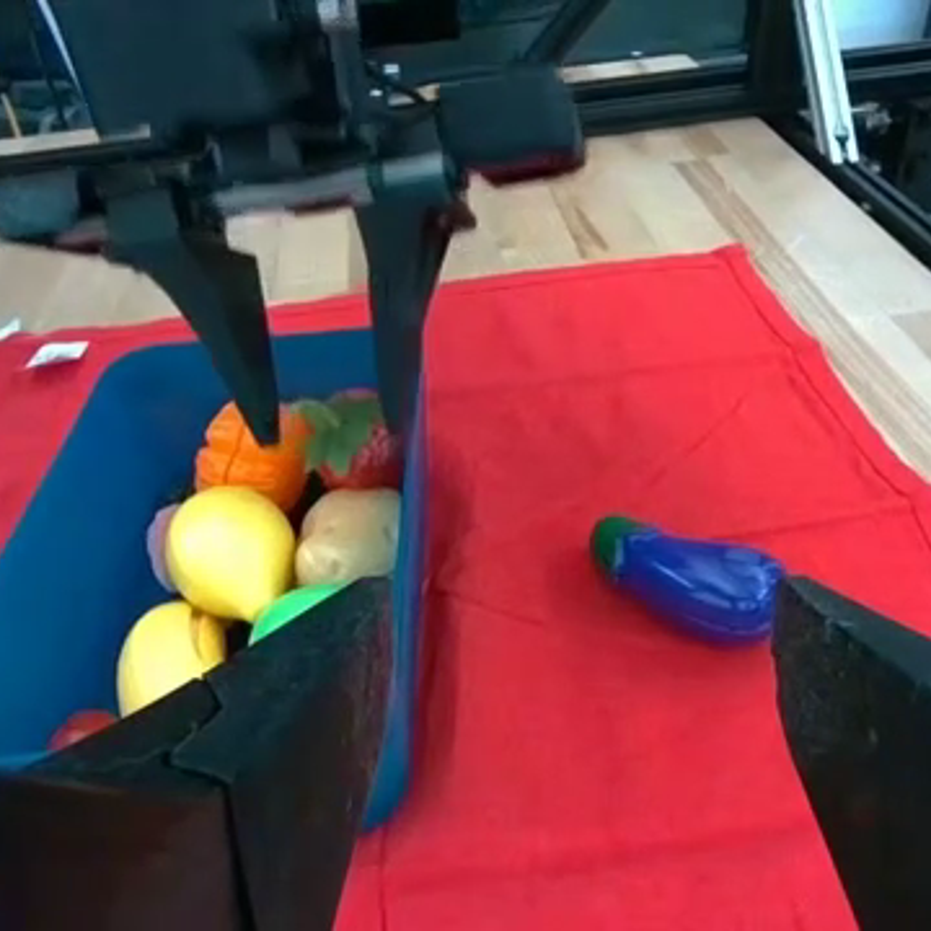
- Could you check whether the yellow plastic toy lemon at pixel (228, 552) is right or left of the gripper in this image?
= left
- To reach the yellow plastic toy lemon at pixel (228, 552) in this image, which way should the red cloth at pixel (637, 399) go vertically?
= down
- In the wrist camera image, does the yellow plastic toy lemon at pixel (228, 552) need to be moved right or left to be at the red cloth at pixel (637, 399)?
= right
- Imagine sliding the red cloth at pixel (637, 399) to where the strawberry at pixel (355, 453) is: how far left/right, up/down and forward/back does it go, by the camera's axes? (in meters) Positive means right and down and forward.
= (-0.113, +0.028, -0.104)
